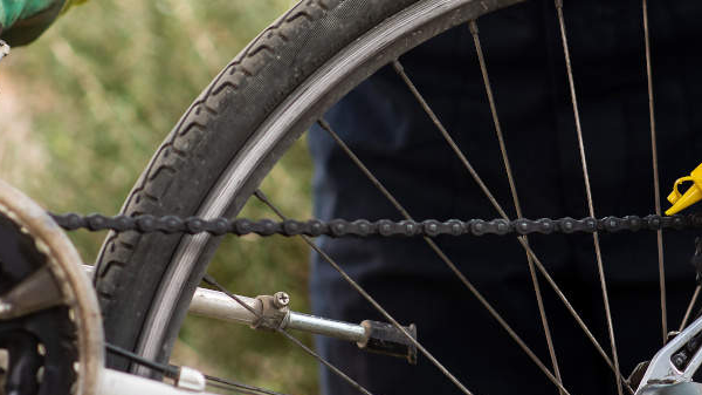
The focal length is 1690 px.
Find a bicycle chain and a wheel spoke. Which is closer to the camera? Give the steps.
Bicycle chain: pixel (379, 227), depth ≈ 94.2 cm
Wheel spoke: pixel (496, 208), depth ≈ 110.0 cm
Depths: 94.2 < 110.0
Answer: bicycle chain
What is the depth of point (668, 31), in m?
1.14
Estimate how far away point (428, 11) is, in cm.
94.3
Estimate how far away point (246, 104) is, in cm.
90.6
